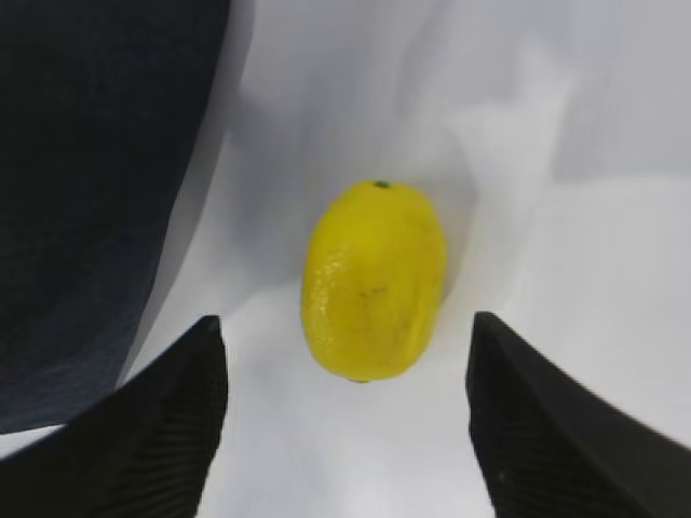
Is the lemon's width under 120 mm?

Yes.

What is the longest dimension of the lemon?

70 mm.

